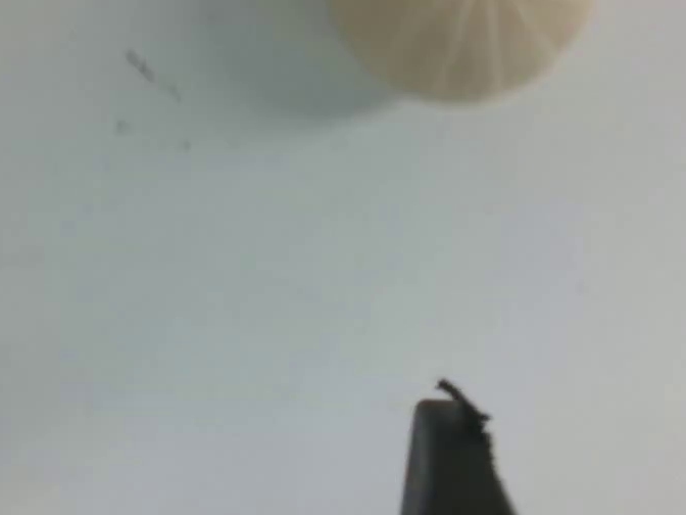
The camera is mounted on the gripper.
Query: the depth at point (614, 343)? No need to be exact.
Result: Approx. 22 centimetres.
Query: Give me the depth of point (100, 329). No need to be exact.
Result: Approx. 21 centimetres.
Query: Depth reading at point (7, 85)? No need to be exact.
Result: Approx. 19 centimetres.
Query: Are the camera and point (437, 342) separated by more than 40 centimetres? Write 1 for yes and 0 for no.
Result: 0
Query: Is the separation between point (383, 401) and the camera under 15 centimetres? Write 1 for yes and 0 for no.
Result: 0
